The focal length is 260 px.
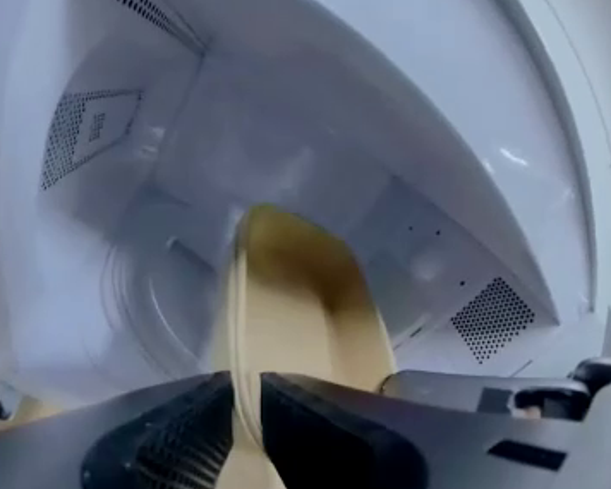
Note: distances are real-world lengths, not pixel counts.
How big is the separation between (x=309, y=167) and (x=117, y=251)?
0.24m

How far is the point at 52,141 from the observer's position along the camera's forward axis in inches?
3.48

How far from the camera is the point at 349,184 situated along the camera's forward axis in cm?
34.7

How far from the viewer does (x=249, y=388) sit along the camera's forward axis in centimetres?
10.3

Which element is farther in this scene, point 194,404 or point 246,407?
point 246,407

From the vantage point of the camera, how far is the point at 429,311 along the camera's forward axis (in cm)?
25.1

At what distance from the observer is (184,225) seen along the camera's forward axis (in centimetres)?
27.4

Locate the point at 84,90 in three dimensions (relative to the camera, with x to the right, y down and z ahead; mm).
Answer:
(-112, -84, 93)

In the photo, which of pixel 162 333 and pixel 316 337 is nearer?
pixel 162 333

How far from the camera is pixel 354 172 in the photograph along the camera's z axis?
339mm

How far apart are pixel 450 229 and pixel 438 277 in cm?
5.2

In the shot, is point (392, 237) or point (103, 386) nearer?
point (103, 386)

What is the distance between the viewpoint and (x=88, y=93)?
0.10 m

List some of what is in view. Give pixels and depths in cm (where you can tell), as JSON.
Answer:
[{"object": "glass turntable", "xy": [146, 299]}, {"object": "tan food container", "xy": [301, 299], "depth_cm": 21.1}]

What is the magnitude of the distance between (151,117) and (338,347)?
284 mm

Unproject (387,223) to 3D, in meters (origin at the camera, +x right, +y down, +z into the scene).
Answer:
(0.105, -0.026, 0.337)

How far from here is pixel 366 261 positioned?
343 millimetres

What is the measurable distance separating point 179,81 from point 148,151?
0.09 meters
